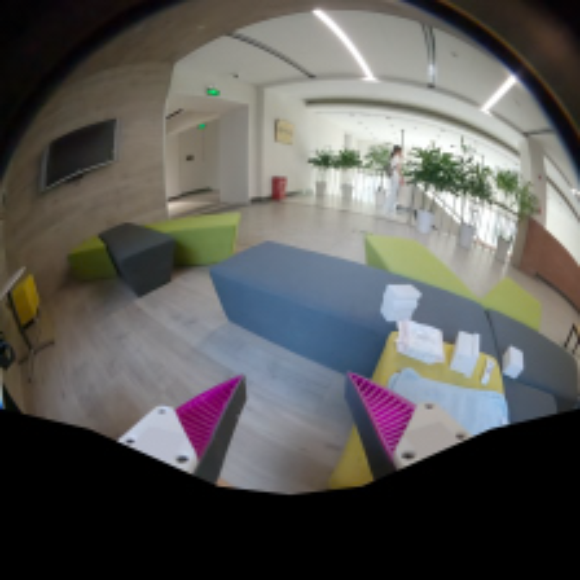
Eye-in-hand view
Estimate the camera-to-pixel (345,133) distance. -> 6.86 metres
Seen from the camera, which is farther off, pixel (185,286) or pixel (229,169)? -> pixel (229,169)
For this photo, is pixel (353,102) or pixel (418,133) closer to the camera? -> pixel (353,102)
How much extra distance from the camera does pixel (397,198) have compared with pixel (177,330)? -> 3.17 metres
